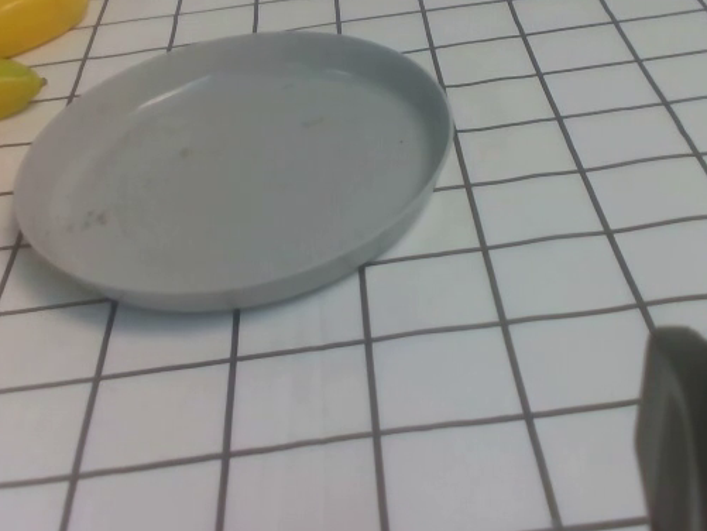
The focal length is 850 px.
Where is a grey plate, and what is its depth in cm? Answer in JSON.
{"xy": [234, 172], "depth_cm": 38.9}
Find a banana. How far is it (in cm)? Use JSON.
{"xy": [2, 21], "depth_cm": 47.9}
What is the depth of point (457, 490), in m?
0.257
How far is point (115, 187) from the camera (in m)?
0.390
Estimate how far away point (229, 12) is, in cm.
51.9
